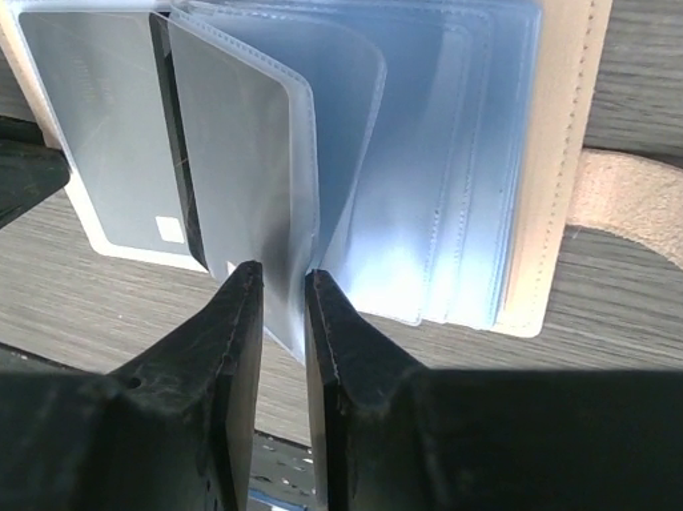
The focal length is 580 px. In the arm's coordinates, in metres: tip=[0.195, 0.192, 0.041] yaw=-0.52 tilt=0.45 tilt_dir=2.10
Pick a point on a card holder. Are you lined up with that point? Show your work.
Card holder: at (445, 155)
Going straight down, the gripper lands at: (281, 274)
Gap right in the image ≈ 0.032 m
Gap up in the image ≈ 0.029 m
Image right, in the arm's axes = (cos(yaw), sin(yaw)) = (cos(-0.52), sin(-0.52)) = (0.868, -0.497)
Image up, in the arm's axes = (-sin(yaw), cos(yaw)) = (0.497, 0.868)
Move = gap right × image right + gap up × image up = 0.032 × (0.868, -0.497) + 0.029 × (0.497, 0.868) = (0.042, 0.009) m
Target = tip + move = (0.195, 0.192) + (0.042, 0.009) = (0.237, 0.201) m
Distance to move = √(0.042² + 0.009²) = 0.043 m
Lined up (within 0.02 m)? 0.043 ≥ 0.02, so no
